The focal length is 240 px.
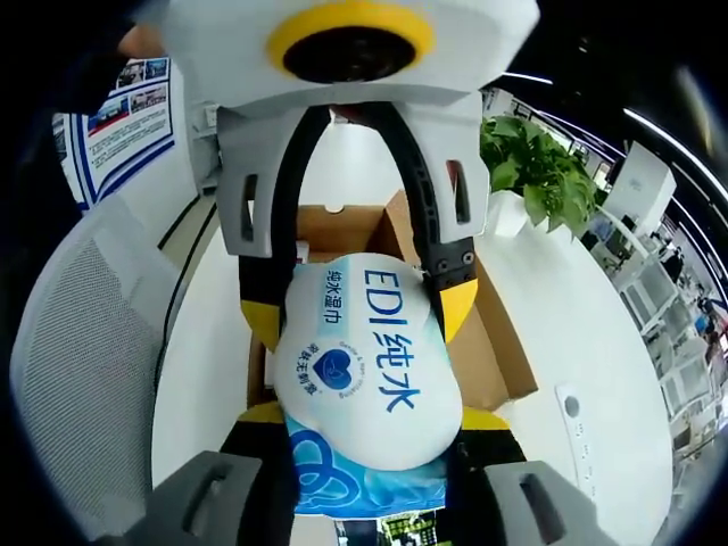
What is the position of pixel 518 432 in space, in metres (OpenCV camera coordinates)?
(0.188, 0.182, 0.233)

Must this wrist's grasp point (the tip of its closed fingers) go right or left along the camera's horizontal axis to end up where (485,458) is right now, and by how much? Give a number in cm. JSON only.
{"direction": "right", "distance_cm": 2.5}

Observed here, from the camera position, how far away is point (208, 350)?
0.248 meters

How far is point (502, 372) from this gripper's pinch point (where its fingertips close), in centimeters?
22.5

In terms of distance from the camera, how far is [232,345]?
0.856ft

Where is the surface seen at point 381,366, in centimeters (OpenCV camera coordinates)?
(0.3, 2.8, 8.7)

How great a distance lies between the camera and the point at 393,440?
70 mm

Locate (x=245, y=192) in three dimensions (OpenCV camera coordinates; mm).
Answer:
(-51, -40, 78)

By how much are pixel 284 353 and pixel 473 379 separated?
25.6 centimetres

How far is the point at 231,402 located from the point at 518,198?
0.625 m

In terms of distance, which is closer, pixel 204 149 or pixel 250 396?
pixel 250 396

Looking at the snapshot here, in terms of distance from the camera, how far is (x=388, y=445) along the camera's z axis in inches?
2.71

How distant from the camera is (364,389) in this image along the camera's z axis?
8.0 centimetres

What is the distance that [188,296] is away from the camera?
293 mm

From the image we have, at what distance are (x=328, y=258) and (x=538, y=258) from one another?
51.8cm

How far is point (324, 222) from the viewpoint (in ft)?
1.137

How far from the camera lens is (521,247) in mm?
526

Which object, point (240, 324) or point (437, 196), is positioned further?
point (240, 324)

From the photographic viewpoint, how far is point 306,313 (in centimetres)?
10.0

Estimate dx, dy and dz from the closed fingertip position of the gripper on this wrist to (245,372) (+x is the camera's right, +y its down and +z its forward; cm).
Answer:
(-16.3, 3.8, 11.5)

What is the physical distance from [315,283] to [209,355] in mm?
239

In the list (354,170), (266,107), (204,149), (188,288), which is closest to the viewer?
(266,107)

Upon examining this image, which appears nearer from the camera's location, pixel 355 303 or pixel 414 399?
pixel 414 399

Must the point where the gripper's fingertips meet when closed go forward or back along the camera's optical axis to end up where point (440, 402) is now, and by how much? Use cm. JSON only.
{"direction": "back", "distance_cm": 4.7}

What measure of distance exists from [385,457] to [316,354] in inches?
1.80

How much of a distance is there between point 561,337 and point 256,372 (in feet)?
1.597

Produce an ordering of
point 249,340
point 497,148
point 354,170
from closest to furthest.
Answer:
point 249,340 < point 497,148 < point 354,170
